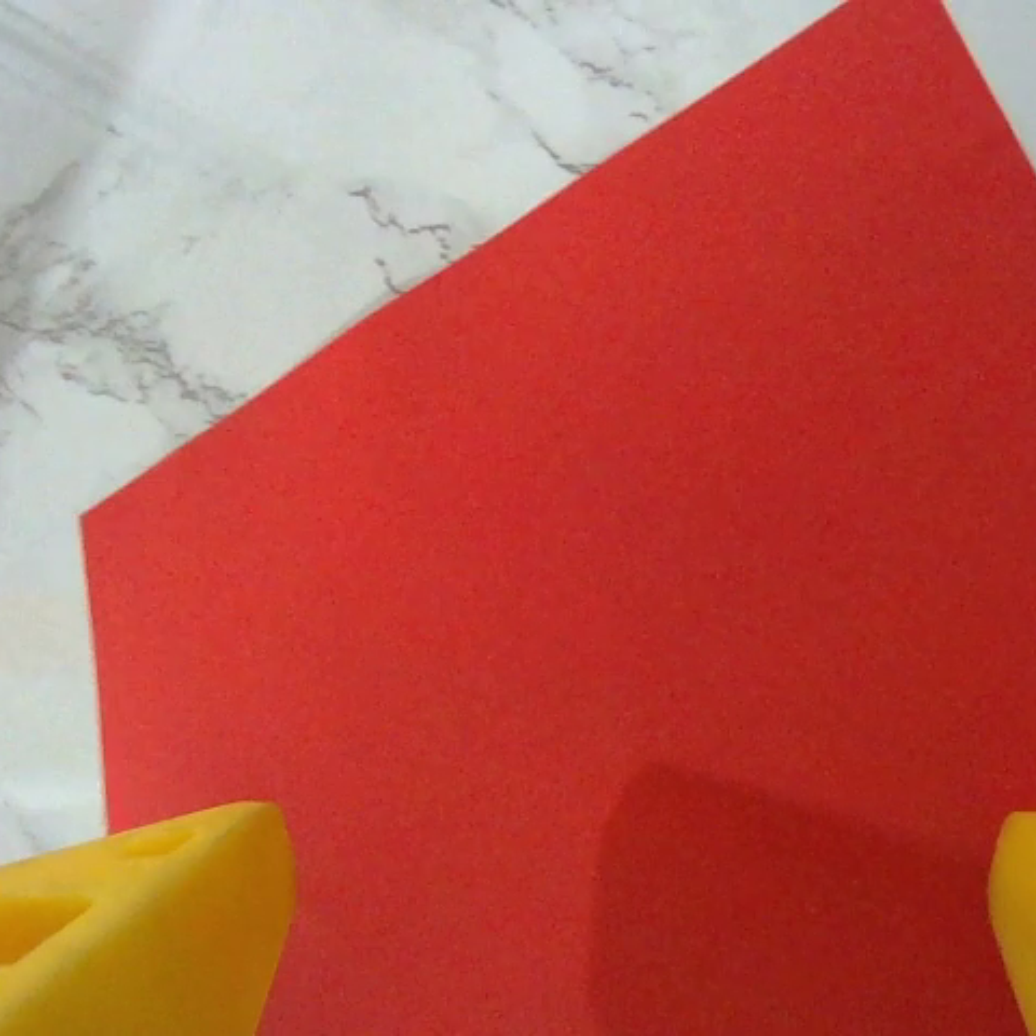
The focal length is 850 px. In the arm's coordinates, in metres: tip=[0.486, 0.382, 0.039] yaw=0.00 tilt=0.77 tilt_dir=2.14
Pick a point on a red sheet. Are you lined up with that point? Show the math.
Red sheet: pixel (685, 538)
Spot straight below the gripper: (718, 829)
Offset right in the picture ≈ -0.004 m
Offset up in the picture ≈ 0.039 m
Picture right, in the arm's axes = (cos(yaw), sin(yaw)) = (cos(0.00), sin(0.00)) = (1.000, 0.000)
Picture up, in the arm's axes = (-sin(yaw), cos(yaw)) = (0.000, 1.000)
Move = offset right * picture right + offset up * picture up = -0.004 * (1.000, 0.000) + 0.039 * (0.000, 1.000) = (-0.004, 0.039) m
New position = tip + move = (0.486, 0.382) + (-0.004, 0.039) = (0.482, 0.421) m
Length of the move = sqrt((-0.004)^2 + 0.039^2) = 0.039 m
Lined up (within 0.02 m)? 0.039 >= 0.02, so no
